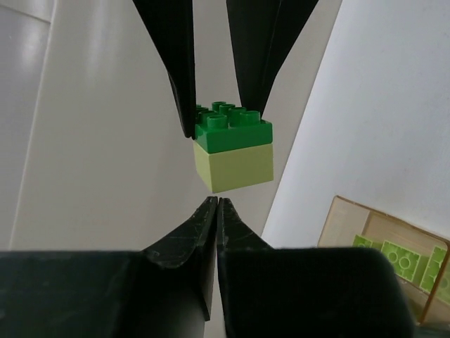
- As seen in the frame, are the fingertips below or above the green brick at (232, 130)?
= below
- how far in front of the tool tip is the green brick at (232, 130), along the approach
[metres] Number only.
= 0.008
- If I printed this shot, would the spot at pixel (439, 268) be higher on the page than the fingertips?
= no
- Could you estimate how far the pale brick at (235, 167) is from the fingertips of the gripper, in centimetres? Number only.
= 3.2
